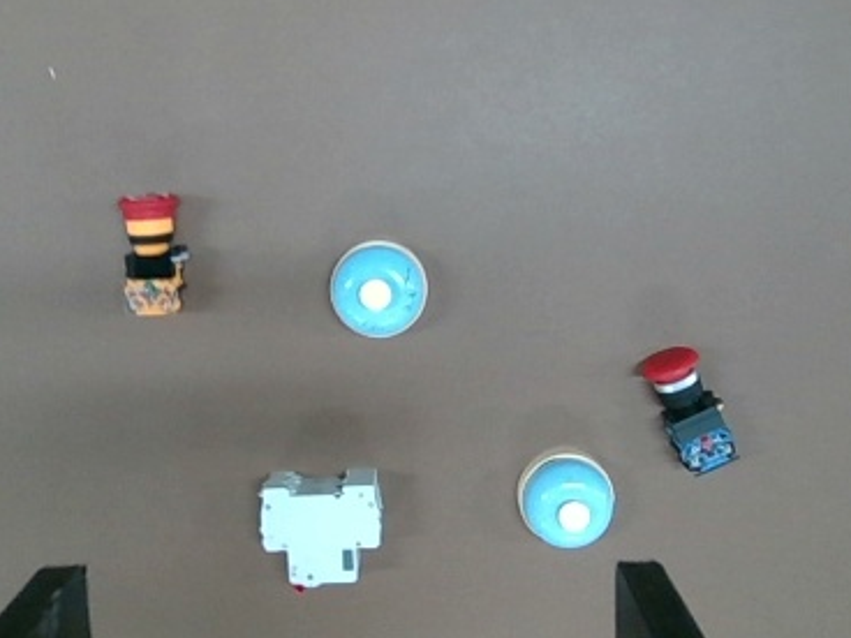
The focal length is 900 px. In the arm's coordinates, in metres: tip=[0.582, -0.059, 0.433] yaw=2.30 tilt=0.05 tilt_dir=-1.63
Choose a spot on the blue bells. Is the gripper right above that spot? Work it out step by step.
Blue bells: pixel (380, 292)
Spot straight below the gripper: (410, 297)
Offset right in the image ≈ -0.019 m
Offset up in the image ≈ 0.003 m
Image right, in the arm's axes = (cos(yaw), sin(yaw)) = (cos(2.30), sin(2.30)) = (-0.666, 0.746)
Image up, in the arm's axes = (-sin(yaw), cos(yaw)) = (-0.746, -0.666)
Move = offset right × image right + offset up × image up = -0.019 × (-0.666, 0.746) + 0.003 × (-0.746, -0.666) = (0.010, -0.016) m
Target = tip + move = (0.582, -0.059) + (0.010, -0.016) = (0.592, -0.075) m
Length of the move = √(0.010² + (-0.016)²) = 0.019 m
Lined up (within 0.02 m)? 0.019 < 0.02, so yes
